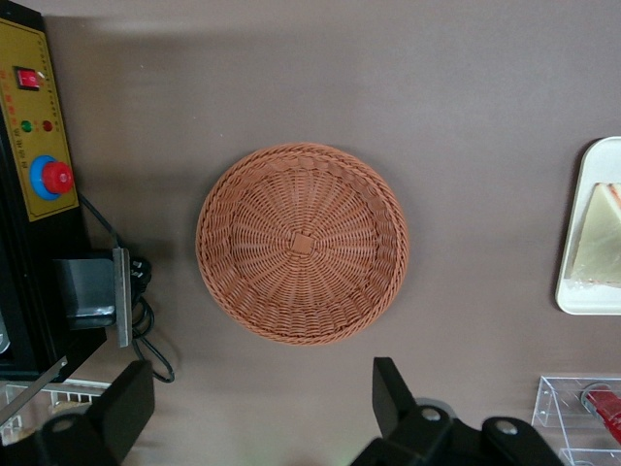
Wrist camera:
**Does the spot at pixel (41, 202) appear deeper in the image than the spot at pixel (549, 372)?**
no

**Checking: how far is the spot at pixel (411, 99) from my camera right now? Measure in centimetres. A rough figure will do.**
around 51 cm

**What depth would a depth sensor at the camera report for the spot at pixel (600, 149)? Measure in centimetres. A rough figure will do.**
around 51 cm

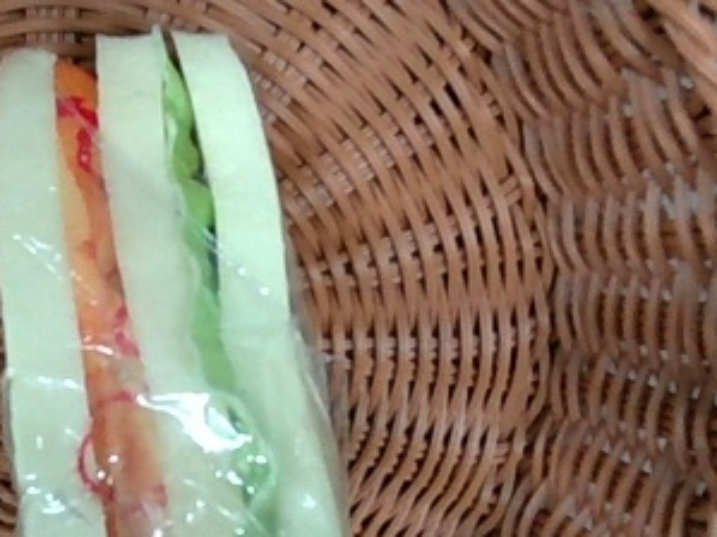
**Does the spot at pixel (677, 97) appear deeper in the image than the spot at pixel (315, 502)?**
yes

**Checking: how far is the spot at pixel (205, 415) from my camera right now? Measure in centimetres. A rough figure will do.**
around 14 cm

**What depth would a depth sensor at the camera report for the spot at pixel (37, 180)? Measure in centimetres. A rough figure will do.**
around 15 cm

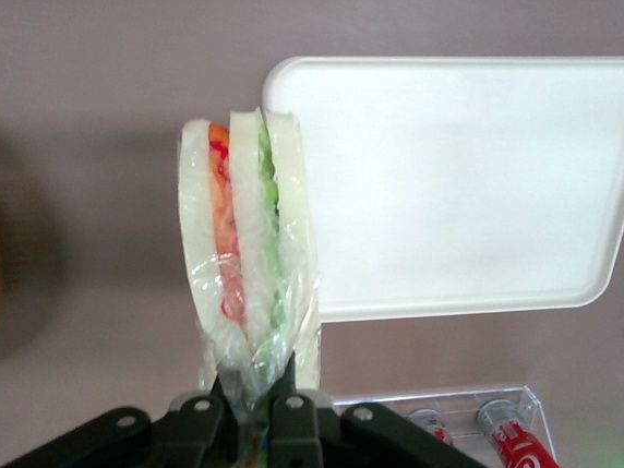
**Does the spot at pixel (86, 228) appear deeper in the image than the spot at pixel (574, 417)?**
no

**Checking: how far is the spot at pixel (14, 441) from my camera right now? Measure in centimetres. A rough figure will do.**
around 50 cm

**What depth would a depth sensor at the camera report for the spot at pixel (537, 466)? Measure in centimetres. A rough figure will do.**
around 46 cm

